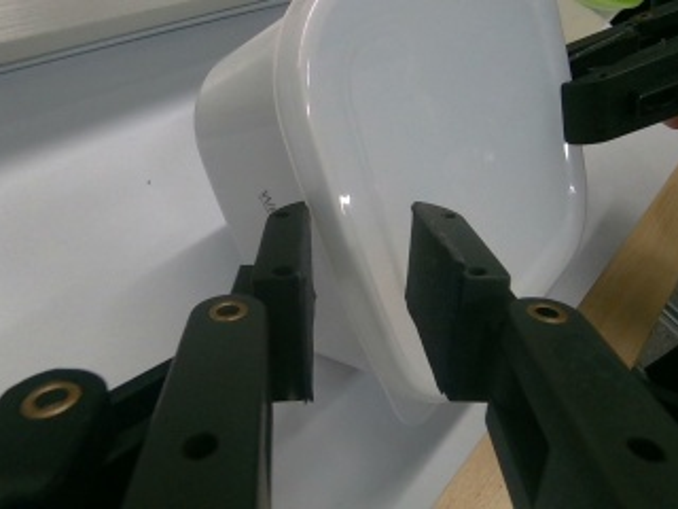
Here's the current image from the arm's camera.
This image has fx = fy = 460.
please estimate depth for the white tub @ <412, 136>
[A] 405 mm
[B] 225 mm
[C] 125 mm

[C]

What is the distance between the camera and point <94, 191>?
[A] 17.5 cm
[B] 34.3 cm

[A]

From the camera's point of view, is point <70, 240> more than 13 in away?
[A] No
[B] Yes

[A]

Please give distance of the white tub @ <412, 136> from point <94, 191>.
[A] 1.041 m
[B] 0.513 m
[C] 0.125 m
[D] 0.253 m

[C]

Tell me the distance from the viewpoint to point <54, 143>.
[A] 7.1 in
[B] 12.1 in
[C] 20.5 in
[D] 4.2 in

[A]

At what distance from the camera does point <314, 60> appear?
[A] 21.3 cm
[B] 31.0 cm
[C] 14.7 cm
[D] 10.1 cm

[D]

